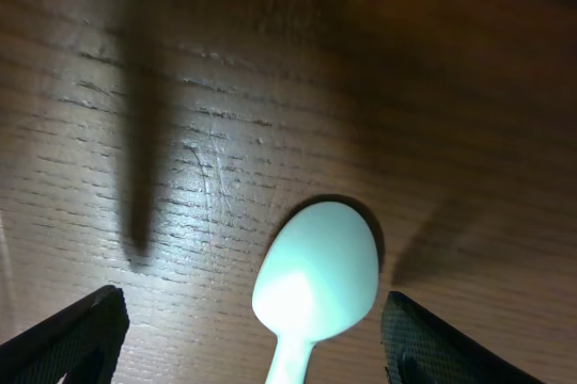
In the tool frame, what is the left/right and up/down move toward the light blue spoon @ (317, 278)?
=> 1.8 cm right, 1.4 cm up.
